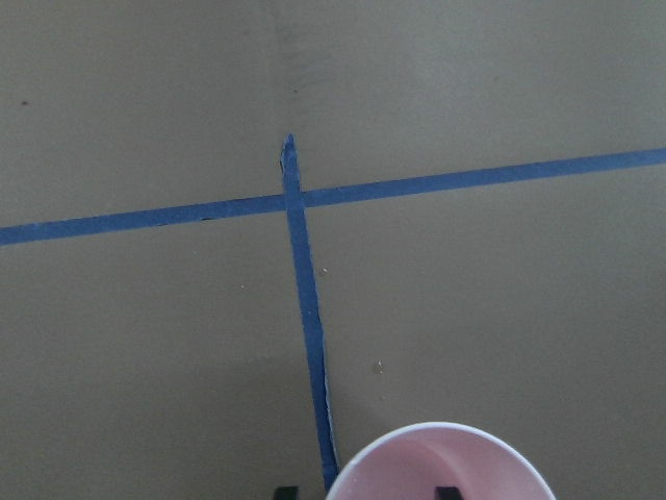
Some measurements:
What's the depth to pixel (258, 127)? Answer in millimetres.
Pixel (258, 127) sits about 277 mm away.
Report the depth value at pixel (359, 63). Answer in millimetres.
295 mm, roughly.
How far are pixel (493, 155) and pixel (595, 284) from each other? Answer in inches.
It's about 3.6 in.
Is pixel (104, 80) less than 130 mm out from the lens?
no
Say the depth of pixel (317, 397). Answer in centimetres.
Close to 23.4 cm.
